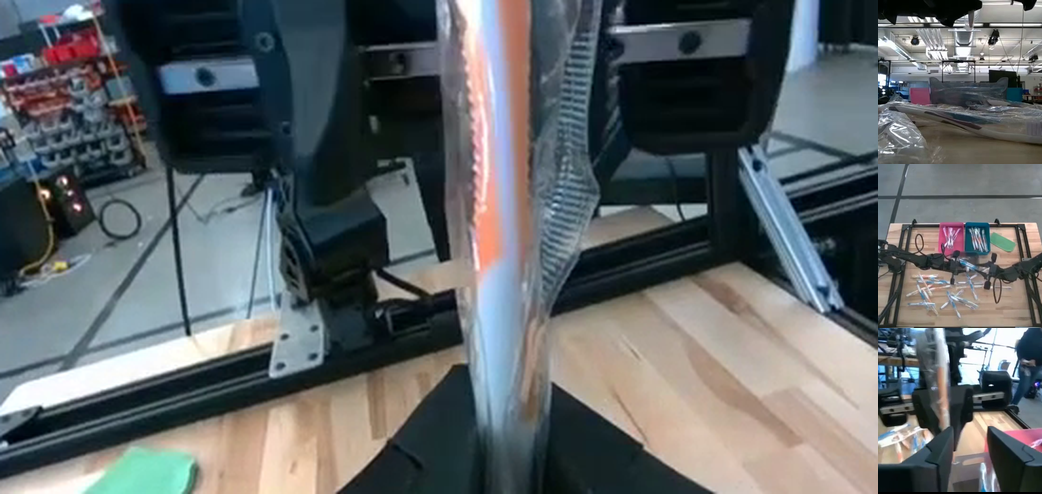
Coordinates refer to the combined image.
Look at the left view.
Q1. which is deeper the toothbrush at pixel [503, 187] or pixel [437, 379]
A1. pixel [437, 379]

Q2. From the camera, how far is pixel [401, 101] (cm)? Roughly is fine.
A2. Maybe 19 centimeters.

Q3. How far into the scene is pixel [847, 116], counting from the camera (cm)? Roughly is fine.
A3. Maybe 317 centimeters.

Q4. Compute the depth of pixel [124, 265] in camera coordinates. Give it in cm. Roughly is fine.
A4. Close to 373 centimeters.

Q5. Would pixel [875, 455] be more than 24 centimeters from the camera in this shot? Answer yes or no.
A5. yes

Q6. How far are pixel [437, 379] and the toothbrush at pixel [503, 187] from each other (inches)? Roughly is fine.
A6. Around 18 inches, point to point.

